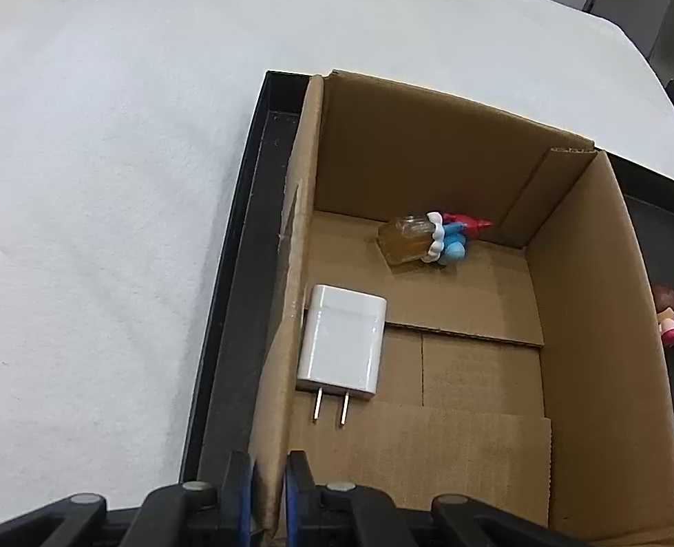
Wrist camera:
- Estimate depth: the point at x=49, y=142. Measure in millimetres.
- 311 mm.
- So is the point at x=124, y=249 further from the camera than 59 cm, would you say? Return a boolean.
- False
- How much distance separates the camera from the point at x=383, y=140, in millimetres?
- 251 mm.
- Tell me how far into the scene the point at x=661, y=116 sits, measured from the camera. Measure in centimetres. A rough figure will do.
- 50 cm.
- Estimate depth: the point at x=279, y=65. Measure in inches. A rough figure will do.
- 16 in.
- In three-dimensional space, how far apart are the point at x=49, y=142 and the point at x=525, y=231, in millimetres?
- 316 mm.
